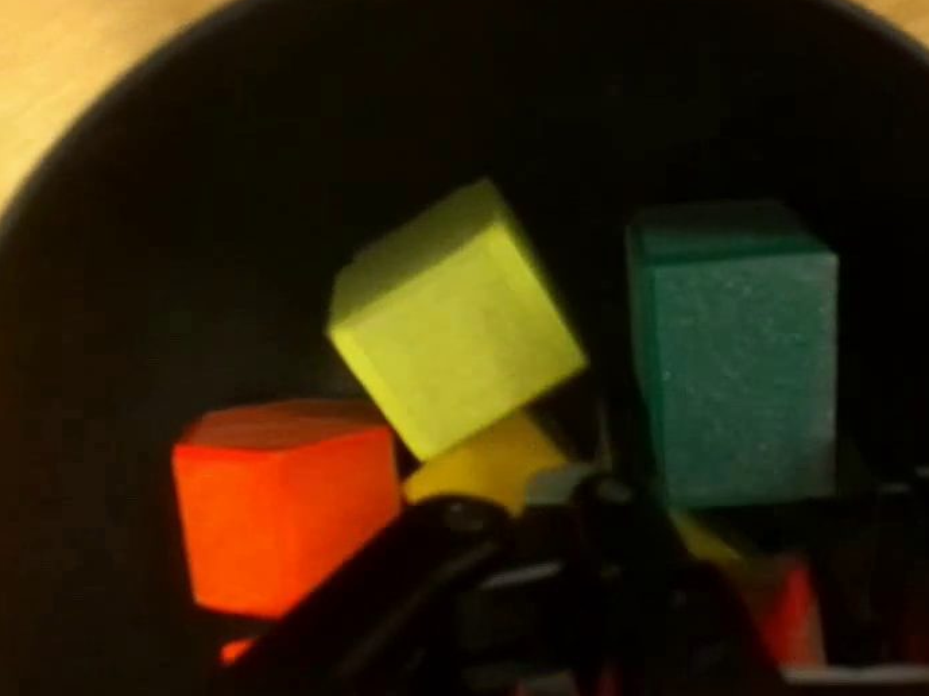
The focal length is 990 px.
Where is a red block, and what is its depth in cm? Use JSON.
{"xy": [285, 464], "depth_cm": 15.2}
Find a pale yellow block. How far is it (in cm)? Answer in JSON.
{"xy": [446, 329], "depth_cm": 15.6}
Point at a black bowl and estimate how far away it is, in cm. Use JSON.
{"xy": [615, 66], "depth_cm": 16.2}
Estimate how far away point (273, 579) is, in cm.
15.5
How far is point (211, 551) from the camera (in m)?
0.16
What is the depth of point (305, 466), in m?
0.15
